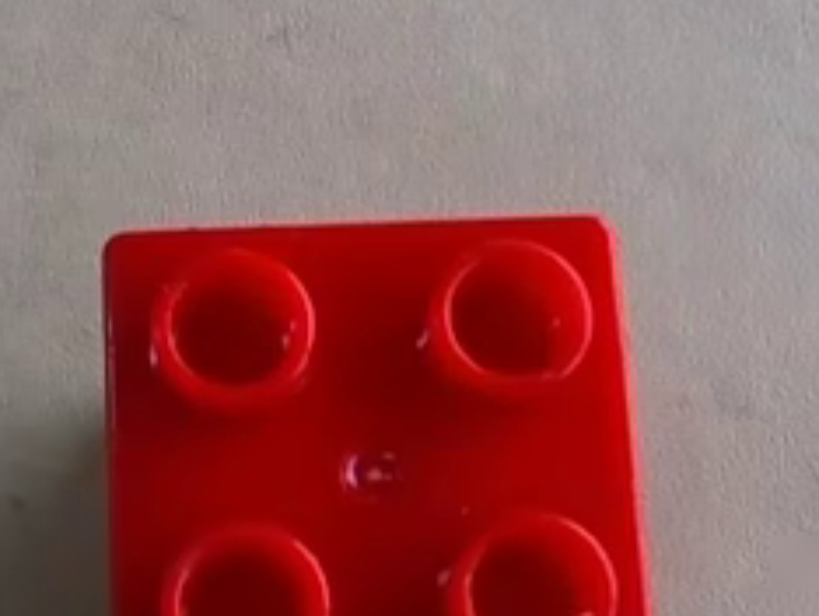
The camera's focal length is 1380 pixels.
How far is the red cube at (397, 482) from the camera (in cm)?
8.9
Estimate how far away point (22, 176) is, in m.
0.122
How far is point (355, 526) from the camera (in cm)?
8.9
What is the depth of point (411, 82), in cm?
12.5
